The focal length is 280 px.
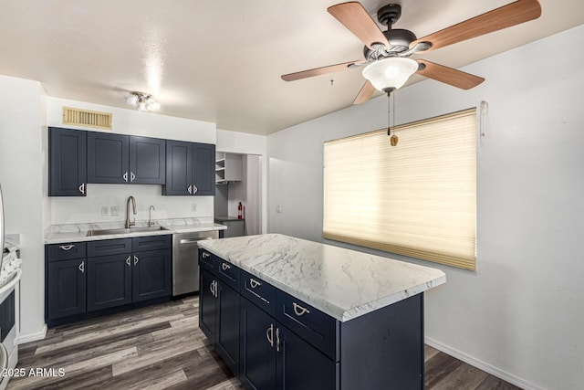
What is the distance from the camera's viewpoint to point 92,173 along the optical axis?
3201 millimetres

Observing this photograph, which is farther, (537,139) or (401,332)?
(537,139)

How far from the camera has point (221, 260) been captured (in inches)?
86.0

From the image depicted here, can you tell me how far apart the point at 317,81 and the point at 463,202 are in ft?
5.50

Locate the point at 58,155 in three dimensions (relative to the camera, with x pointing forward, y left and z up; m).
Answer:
(3.00, 2.53, 0.43)

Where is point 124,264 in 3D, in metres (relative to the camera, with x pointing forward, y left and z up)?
(3.15, 1.91, -0.79)

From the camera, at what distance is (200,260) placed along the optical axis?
2.58 m

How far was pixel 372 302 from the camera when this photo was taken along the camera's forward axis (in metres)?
1.20

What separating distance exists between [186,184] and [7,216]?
1.78m

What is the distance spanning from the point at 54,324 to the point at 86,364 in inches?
39.5

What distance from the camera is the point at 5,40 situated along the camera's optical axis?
1919 mm

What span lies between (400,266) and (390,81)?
1.12 meters

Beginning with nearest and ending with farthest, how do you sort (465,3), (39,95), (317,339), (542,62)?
1. (317,339)
2. (465,3)
3. (542,62)
4. (39,95)

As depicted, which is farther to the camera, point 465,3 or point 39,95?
point 39,95

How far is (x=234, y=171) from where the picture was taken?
5918 mm

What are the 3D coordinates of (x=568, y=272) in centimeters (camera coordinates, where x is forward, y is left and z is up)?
(179, -180, -50)

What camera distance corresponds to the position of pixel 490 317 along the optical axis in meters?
2.15

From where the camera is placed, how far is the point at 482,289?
2.20 meters

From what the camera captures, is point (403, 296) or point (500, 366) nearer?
point (403, 296)

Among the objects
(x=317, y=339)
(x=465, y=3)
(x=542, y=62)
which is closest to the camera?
(x=317, y=339)

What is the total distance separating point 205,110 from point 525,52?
10.6 ft

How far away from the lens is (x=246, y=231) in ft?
18.6

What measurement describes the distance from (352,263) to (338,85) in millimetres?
1747
